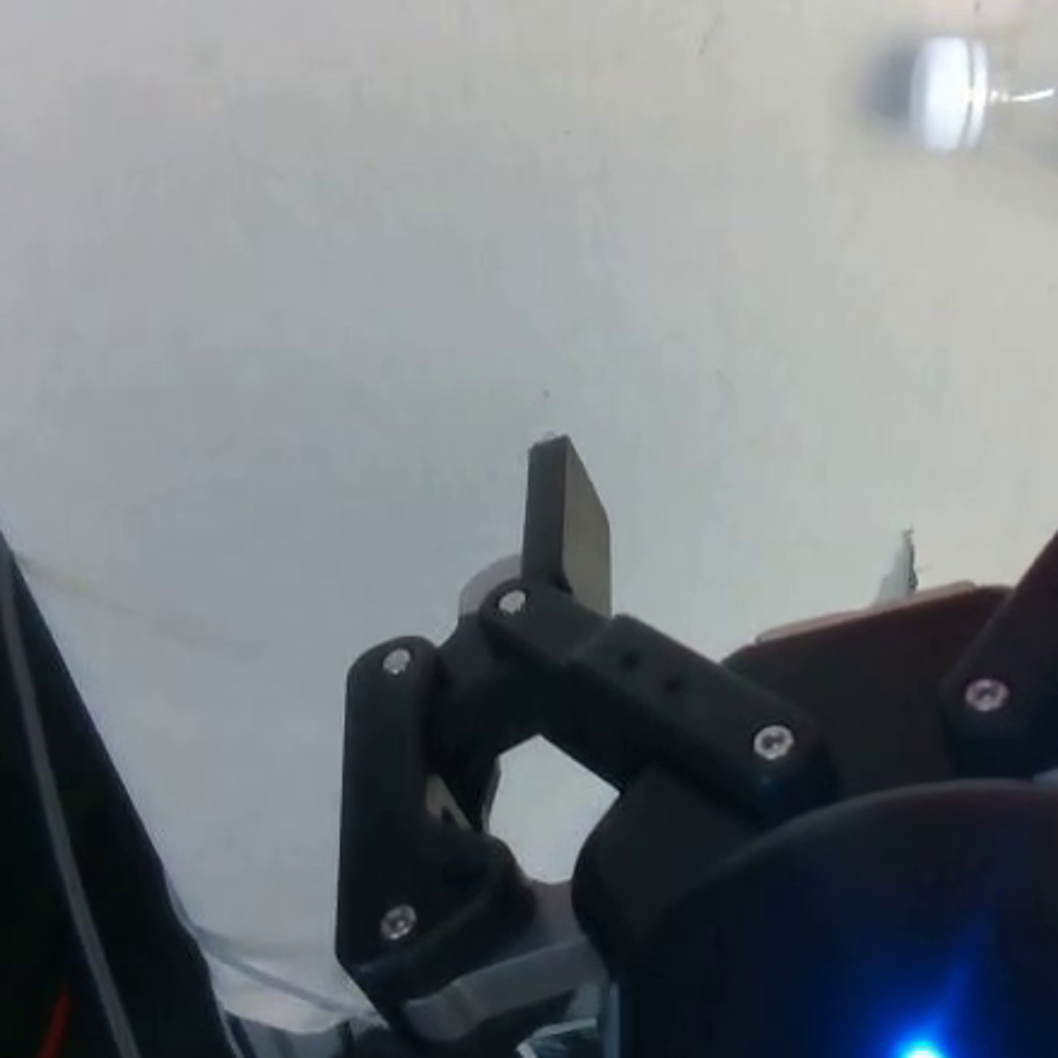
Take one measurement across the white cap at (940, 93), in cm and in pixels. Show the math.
Physical size ≈ 2.2 cm
Endpoints: (912, 93), (989, 93)
Size in the image = 989 − 912 = 77 px
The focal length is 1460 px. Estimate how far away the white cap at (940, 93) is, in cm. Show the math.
Depth = focal length × physical size / size in the image = 1460 × 2.2 / 77 = 41.7 cm
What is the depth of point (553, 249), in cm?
51.4
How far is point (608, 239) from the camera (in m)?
0.51
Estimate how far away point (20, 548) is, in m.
0.62
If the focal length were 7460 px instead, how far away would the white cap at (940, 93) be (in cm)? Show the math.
Depth = focal length × physical size / size in the image = 7460 × 2.2 / 77 = 213.1 cm
